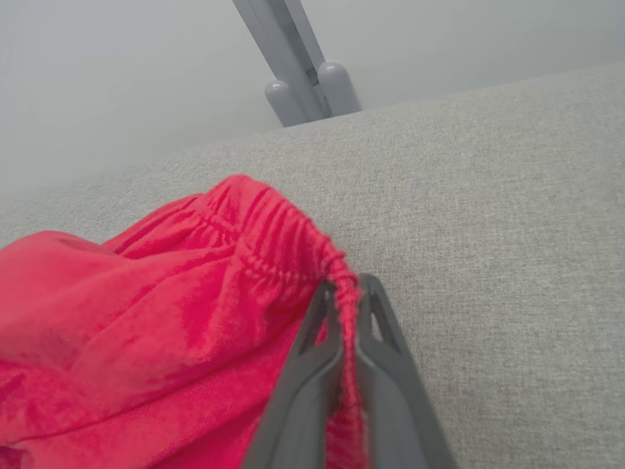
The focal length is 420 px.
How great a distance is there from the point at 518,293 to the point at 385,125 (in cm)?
14.4

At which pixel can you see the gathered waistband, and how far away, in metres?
(260, 240), 0.128 metres

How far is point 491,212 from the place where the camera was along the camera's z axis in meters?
0.184

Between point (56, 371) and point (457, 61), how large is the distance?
0.512 metres

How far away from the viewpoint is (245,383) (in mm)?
127

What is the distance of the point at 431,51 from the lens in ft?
1.619

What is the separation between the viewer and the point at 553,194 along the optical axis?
0.584 ft

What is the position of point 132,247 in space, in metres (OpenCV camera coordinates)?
(-0.073, 0.005, 0.177)

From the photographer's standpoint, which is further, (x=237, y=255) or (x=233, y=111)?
(x=233, y=111)

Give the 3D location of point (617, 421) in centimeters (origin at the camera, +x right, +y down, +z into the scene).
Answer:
(9.2, 5.7, 12.1)

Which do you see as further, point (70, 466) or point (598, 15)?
point (598, 15)

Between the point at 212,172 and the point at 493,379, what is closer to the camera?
the point at 493,379

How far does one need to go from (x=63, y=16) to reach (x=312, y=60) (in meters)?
0.315

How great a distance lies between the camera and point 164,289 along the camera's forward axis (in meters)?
0.133

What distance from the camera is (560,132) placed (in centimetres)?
20.1

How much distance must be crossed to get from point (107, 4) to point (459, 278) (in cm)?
53.9

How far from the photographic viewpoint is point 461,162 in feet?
0.695

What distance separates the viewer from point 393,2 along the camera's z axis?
0.454 metres
